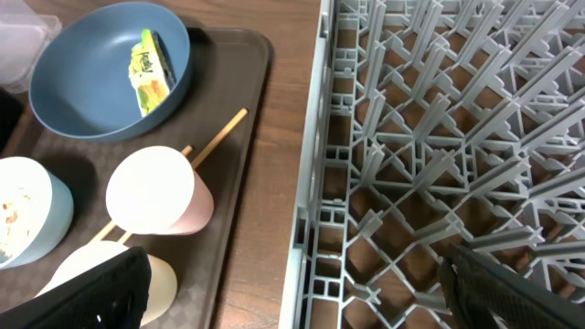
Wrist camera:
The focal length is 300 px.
How much should the hand move up or down, in its own frame, to line up with the brown tray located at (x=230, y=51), in cm? No need to be exact.
up 4
Does the bowl located at (x=82, y=94) lie left or right of the jaws?
left
How should I move, left or right, to get my gripper in line with the brown tray?
left
